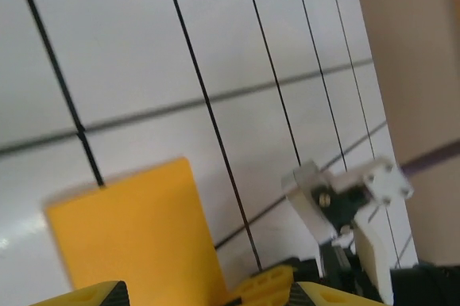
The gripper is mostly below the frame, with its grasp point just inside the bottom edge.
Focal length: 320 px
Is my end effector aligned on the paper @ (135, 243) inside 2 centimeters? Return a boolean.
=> false
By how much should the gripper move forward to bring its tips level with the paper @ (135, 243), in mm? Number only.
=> 76
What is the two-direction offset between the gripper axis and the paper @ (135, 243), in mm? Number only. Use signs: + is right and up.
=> [-41, -39]
